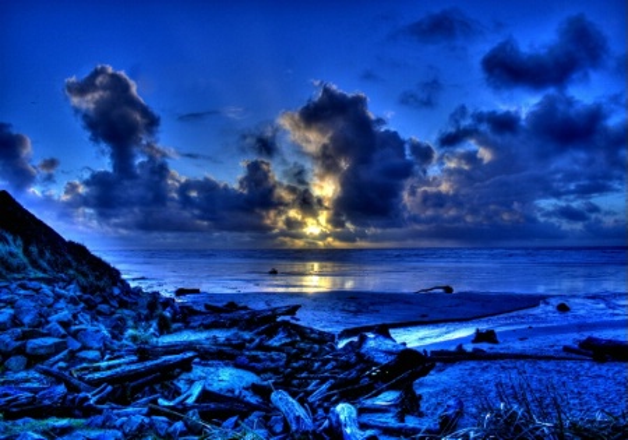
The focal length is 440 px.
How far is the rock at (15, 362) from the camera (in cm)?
723.8
